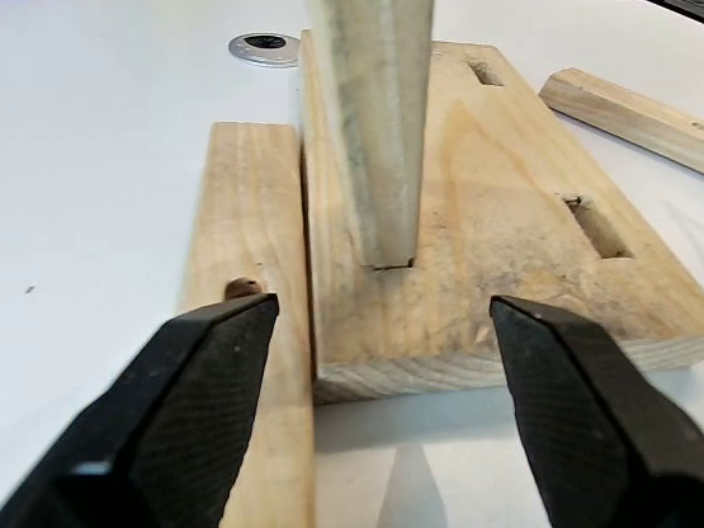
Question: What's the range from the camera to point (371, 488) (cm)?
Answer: Approx. 10.1 cm.

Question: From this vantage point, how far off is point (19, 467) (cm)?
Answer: Approx. 9.6 cm.

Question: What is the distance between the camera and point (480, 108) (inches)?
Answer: Approx. 8.0 in.

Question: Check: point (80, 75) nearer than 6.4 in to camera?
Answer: No.

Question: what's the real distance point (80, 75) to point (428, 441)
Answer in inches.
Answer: Approx. 10.8 in.

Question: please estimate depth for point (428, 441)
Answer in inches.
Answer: Approx. 4.3 in.

